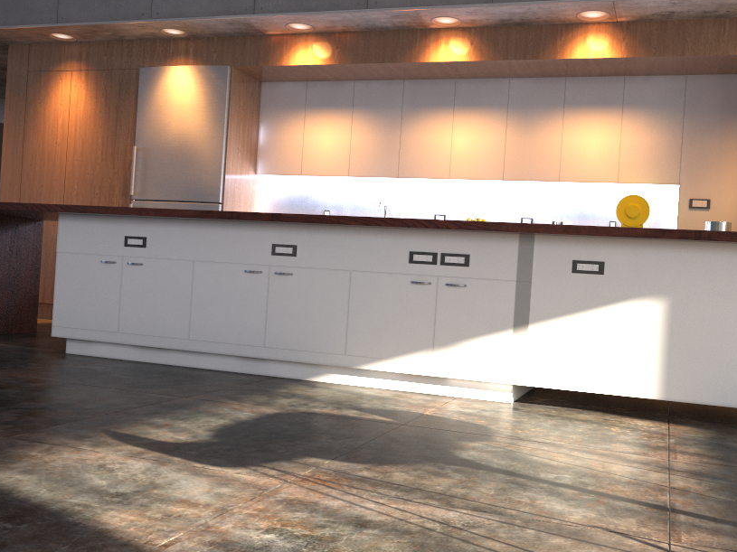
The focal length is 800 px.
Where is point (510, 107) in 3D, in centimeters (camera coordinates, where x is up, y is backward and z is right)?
(147, -694, 124)

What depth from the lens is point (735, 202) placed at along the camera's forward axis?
6.28m

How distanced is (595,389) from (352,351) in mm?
1359

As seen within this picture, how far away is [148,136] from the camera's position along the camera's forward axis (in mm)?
7534

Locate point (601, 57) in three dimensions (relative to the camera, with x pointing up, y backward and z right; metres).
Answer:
(1.70, -6.15, 1.81)

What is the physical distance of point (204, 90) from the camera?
7.33 meters

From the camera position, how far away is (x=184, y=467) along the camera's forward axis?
2.54 m

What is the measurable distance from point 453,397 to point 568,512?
6.85ft

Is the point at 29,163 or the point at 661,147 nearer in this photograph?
the point at 661,147

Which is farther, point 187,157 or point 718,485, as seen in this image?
point 187,157

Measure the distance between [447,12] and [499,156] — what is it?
1.37 metres

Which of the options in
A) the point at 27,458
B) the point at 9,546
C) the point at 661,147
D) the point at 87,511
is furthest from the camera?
the point at 661,147

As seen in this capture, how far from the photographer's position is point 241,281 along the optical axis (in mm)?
4816

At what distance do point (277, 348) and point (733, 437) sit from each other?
250 centimetres

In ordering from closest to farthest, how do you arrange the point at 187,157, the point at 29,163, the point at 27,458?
the point at 27,458, the point at 187,157, the point at 29,163

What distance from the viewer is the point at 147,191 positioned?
7524 mm

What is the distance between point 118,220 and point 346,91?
10.0 feet

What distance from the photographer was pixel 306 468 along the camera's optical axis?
2.62 meters

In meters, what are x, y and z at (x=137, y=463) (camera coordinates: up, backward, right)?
(-0.59, -2.56, -0.73)

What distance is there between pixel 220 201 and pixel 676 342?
452 centimetres

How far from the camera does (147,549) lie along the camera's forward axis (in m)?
1.80

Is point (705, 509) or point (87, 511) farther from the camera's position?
point (705, 509)

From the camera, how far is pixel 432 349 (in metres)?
4.39
